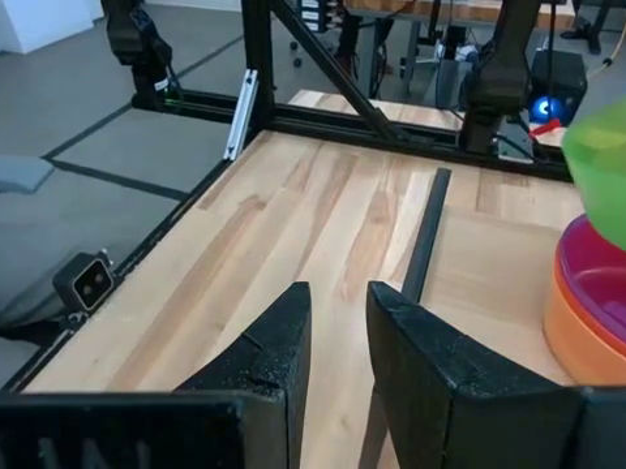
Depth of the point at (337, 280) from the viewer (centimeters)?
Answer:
49
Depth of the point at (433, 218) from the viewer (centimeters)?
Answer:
29
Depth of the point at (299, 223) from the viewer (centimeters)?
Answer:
57
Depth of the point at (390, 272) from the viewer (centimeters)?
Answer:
50
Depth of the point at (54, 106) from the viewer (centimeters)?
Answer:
293
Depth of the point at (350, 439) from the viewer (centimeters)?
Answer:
36
